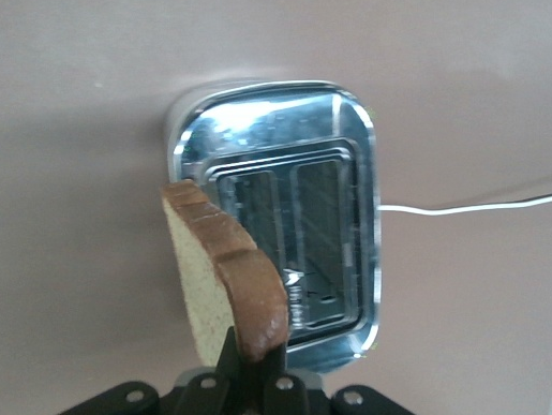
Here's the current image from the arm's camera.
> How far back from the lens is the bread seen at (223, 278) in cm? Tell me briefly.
14.7 cm from the camera.
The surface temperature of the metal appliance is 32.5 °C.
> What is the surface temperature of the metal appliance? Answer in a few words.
32.5 °C
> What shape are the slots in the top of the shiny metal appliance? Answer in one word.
Rectangular
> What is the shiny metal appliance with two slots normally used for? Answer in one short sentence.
It is used for toasting slices of bread.
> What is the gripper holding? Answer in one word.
Bread
